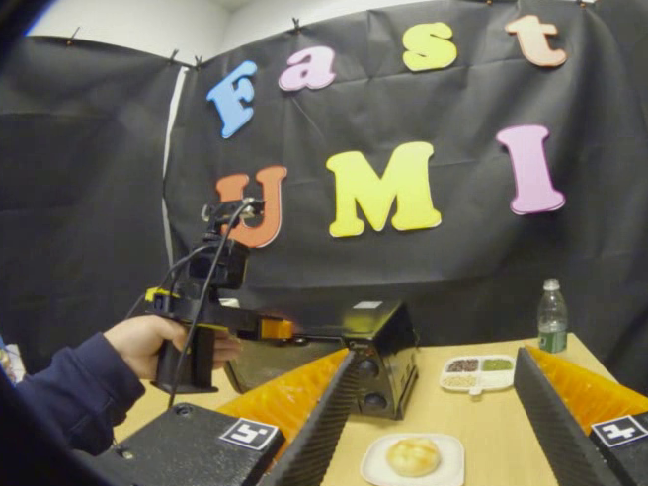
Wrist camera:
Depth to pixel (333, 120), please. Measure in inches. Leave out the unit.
39.9
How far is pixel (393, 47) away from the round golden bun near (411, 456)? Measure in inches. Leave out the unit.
50.3
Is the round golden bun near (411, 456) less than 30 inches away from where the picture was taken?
Yes
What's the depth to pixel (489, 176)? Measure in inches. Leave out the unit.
31.4
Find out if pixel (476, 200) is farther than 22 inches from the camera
Yes
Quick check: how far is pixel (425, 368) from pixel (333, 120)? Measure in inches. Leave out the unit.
36.0
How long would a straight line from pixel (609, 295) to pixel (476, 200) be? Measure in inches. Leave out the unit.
21.7
